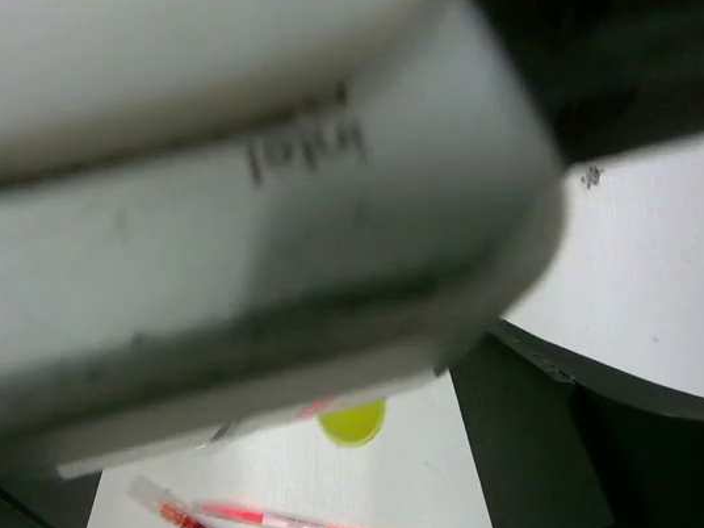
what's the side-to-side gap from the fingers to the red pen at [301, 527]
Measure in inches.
right: 0.4 inches
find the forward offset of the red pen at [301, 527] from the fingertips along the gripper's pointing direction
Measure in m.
about 0.005 metres
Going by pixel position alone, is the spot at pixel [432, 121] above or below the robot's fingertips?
above
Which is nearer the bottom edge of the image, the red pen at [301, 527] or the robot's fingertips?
the red pen at [301, 527]
